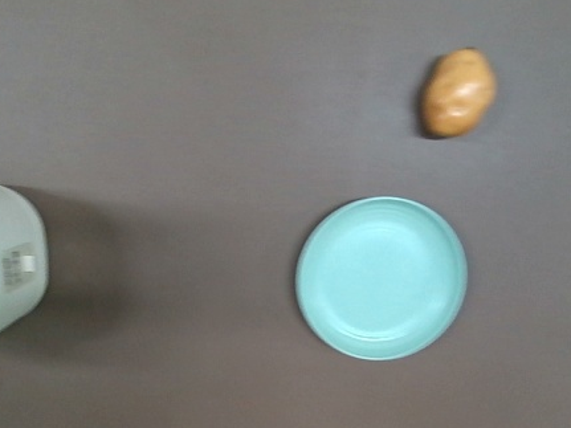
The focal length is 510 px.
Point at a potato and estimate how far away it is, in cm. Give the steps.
Position in the image: (459, 96)
Edges: (430, 79), (486, 109)
Apparent span = sqrt((486 - 430)^2 + (109 - 79)^2) = 64 px
Physical span ≈ 6.8 cm
Distance = focal length * physical span / apparent span = 510 * 6.8 / 64 = 54.2 cm
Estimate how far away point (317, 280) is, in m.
0.608
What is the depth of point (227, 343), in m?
0.640
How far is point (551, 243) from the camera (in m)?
0.623
